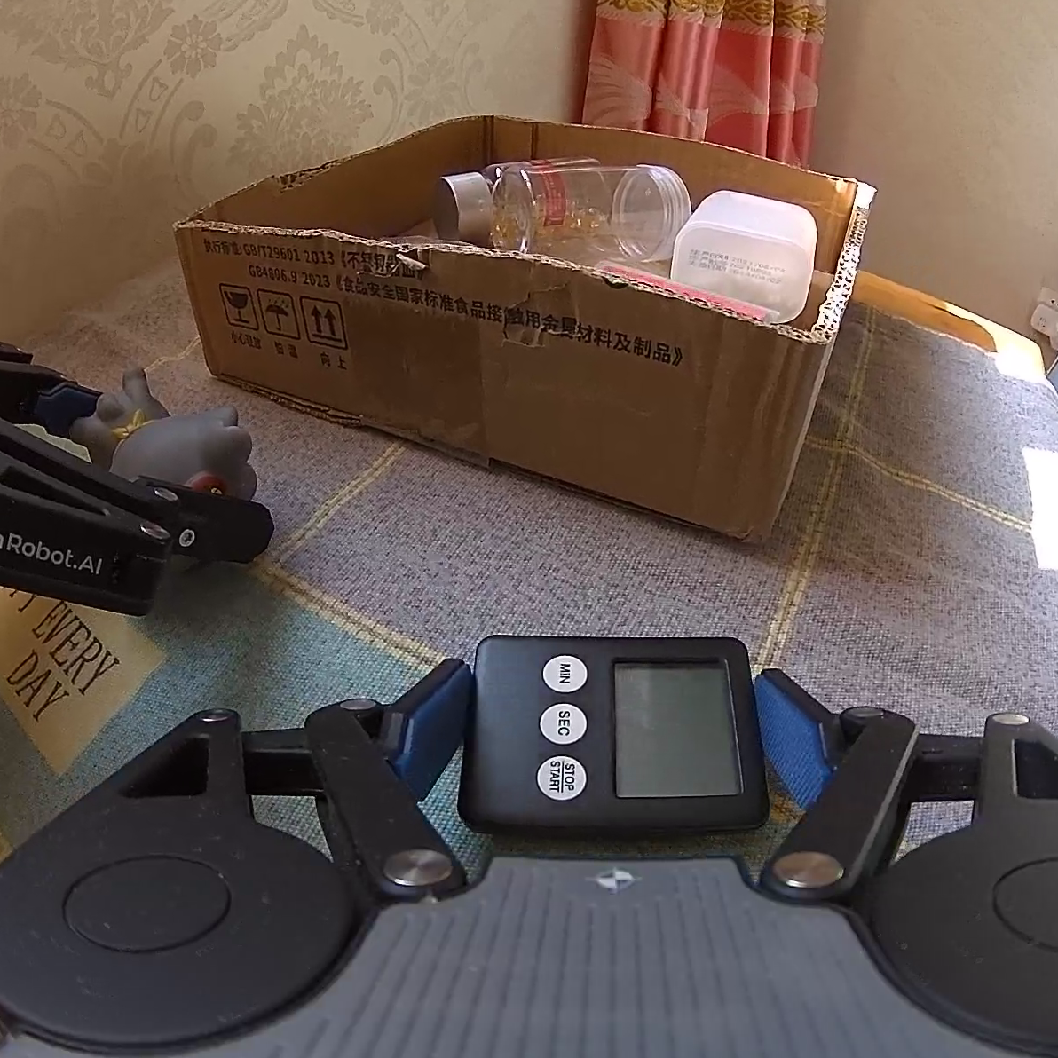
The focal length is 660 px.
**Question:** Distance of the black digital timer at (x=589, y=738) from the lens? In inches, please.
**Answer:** 5.0 in

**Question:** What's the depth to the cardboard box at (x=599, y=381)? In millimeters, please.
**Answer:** 187 mm

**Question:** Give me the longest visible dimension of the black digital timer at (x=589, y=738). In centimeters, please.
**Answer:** 5.9 cm

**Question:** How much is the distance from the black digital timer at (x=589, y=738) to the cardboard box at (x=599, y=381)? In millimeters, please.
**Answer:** 102 mm

